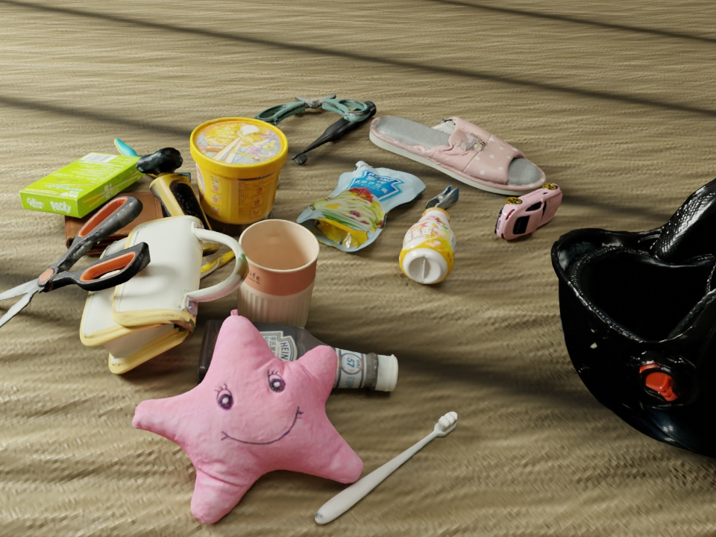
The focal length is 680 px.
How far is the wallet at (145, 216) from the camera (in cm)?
84.8
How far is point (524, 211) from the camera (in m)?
0.88
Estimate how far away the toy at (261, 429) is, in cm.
60.8
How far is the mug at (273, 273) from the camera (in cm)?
73.7
